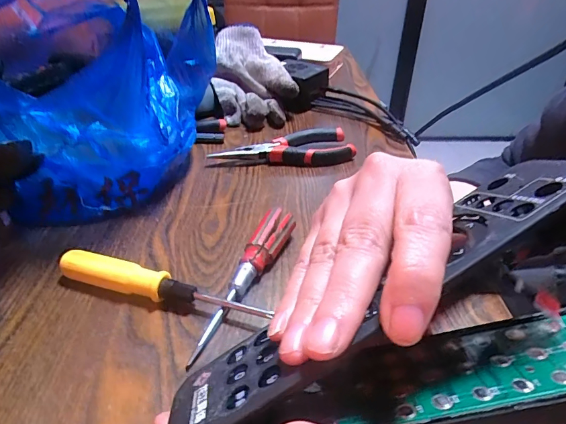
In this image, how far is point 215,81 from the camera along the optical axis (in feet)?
1.754

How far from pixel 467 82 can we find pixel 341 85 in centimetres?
159.6

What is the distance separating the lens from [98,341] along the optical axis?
244 mm

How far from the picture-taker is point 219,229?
13.33 inches

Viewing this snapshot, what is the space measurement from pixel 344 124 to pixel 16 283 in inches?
16.03

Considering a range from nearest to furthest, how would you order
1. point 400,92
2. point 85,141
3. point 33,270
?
point 33,270
point 85,141
point 400,92

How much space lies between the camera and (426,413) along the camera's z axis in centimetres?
12.0

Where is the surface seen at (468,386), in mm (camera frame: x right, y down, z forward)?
(60, 56, 127)

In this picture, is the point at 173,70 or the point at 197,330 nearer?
the point at 197,330

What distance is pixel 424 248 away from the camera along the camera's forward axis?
4.66 inches

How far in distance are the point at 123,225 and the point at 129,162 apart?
0.181 feet

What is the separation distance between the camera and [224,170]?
42.6 cm

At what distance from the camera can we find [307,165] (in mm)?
431

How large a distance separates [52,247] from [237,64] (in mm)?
344

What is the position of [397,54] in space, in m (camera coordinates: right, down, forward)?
(0.485, -0.665, 1.663)

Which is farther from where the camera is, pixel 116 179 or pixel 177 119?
pixel 177 119

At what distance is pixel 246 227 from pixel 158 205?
0.289 ft

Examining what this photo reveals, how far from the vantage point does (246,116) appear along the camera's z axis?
20.05 inches

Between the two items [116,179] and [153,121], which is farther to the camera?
[153,121]

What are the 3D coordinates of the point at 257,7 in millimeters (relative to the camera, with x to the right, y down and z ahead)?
(-81, -653, 1253)

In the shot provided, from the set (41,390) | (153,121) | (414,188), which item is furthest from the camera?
(153,121)

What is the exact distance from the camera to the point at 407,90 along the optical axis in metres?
1.834

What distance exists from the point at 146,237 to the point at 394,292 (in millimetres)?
255
